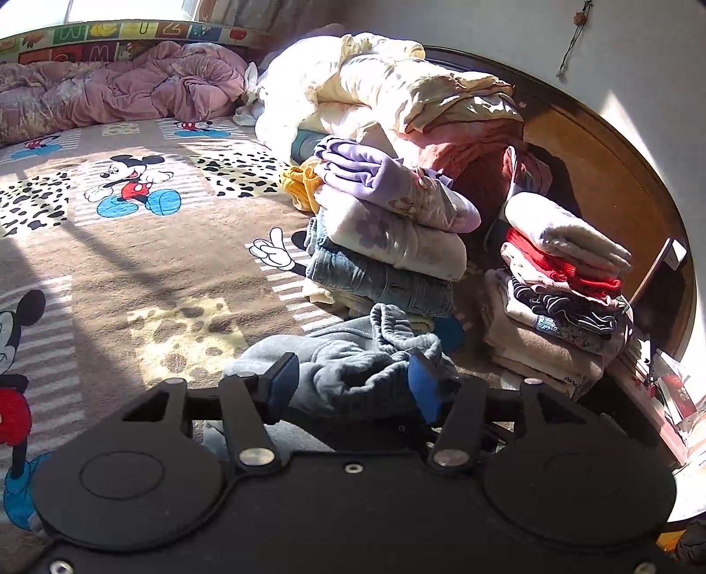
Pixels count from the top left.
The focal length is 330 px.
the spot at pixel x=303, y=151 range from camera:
87.5 centimetres
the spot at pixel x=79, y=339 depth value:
29.8 centimetres
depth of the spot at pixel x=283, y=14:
126.1 centimetres
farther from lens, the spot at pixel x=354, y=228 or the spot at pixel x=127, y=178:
The spot at pixel x=127, y=178
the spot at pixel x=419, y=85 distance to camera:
64.4 centimetres
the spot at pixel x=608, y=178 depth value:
77.1 centimetres
